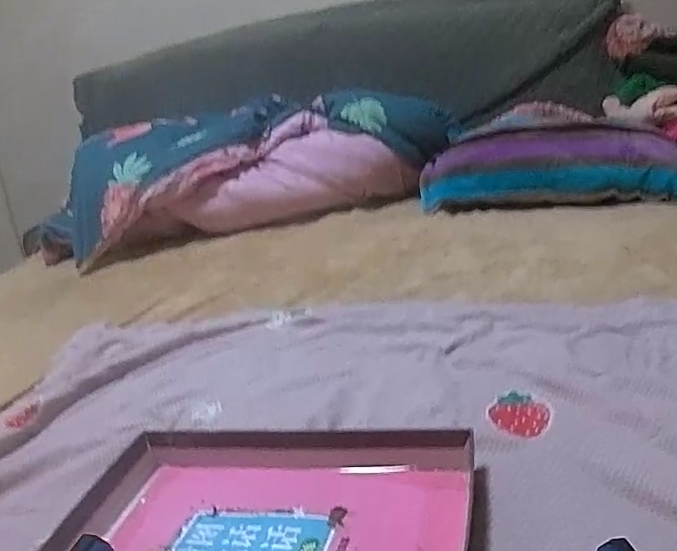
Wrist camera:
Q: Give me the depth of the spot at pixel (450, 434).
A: 17in
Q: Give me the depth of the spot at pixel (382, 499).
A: 17in
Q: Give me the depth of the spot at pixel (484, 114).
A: 77in
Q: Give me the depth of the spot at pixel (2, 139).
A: 104in
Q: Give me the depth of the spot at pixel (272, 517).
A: 16in
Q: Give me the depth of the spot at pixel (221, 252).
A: 50in
